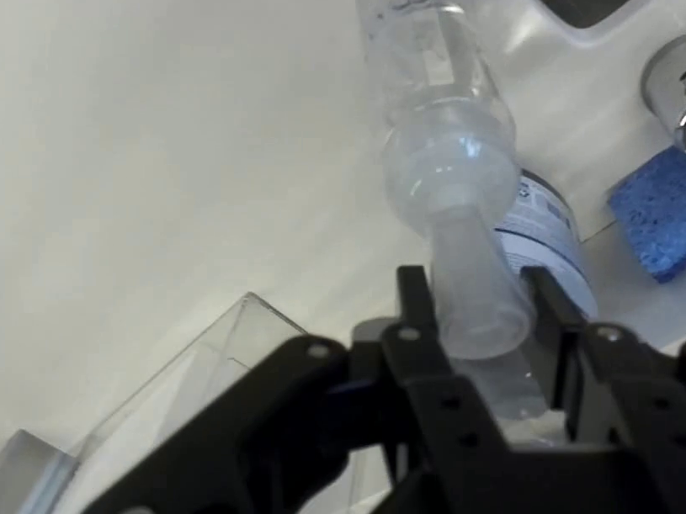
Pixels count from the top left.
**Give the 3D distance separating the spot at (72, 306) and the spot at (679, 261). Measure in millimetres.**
408 millimetres

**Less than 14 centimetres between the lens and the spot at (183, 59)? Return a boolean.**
False

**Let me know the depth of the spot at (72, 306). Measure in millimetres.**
472 millimetres

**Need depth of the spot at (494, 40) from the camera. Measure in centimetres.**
29.8 centimetres

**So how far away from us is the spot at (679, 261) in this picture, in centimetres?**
27.6 centimetres

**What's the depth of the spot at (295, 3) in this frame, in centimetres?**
30.5 centimetres

